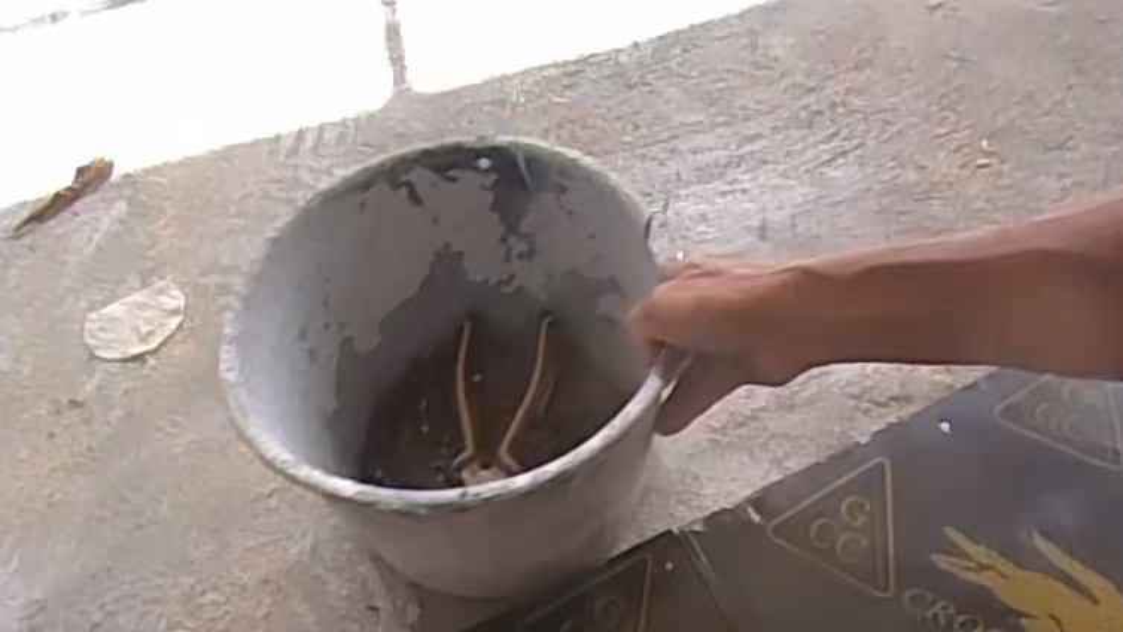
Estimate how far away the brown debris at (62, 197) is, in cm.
96.8
